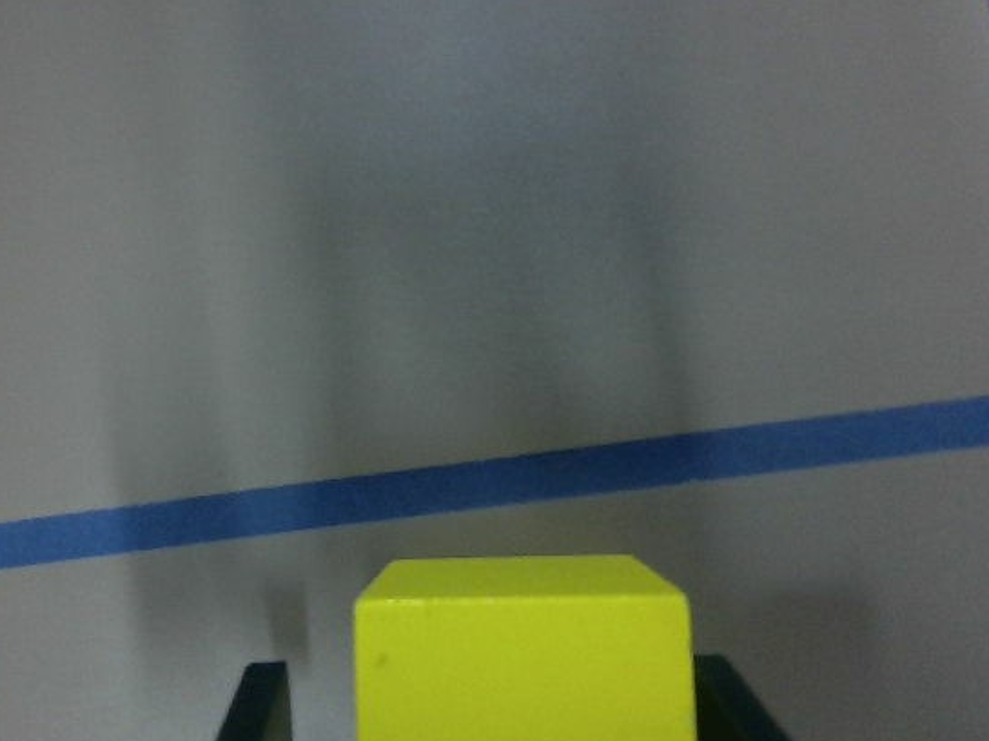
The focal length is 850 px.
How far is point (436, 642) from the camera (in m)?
0.13
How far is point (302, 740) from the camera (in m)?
0.19
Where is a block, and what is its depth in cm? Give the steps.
Location: (525, 683)
Edges: (356, 690), (692, 690)
Apparent span = 692 - 356 = 336 px
Physical span: about 5.2 cm
Depth = focal length * physical span / apparent span = 850 * 5.2 / 336 = 13.2 cm
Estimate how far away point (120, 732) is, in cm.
19.1
